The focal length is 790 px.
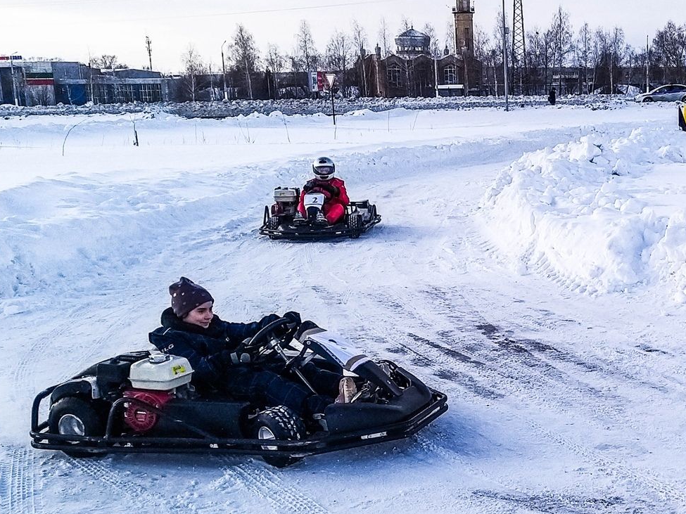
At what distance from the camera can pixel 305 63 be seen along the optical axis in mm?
74807

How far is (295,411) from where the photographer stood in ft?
16.0

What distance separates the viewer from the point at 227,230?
43.4ft

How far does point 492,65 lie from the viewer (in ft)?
226

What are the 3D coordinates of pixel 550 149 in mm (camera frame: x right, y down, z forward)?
(5155, -2675, 19673)

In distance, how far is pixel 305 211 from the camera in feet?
41.1

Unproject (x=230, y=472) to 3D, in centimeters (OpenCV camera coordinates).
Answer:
(-67, 129, 467)

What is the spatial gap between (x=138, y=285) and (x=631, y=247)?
5.76 metres

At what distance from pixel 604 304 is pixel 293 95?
210 ft

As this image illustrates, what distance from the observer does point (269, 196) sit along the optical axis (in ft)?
55.4

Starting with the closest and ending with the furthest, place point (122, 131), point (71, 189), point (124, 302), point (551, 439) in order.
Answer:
point (551, 439) < point (124, 302) < point (71, 189) < point (122, 131)

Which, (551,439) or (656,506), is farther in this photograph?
(551,439)

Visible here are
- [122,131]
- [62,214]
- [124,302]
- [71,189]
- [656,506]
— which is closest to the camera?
[656,506]

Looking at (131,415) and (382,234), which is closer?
(131,415)

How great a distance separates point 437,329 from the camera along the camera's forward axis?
24.5 feet

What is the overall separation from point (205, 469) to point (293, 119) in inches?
1510

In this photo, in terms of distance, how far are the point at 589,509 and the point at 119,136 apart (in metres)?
33.7

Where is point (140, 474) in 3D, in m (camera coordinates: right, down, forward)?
(-1.22, 1.31, 4.71)

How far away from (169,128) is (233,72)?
3747 cm

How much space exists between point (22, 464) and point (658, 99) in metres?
49.4

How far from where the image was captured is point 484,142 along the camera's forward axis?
2612 centimetres

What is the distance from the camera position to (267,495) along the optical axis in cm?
437

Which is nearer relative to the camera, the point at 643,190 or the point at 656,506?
the point at 656,506
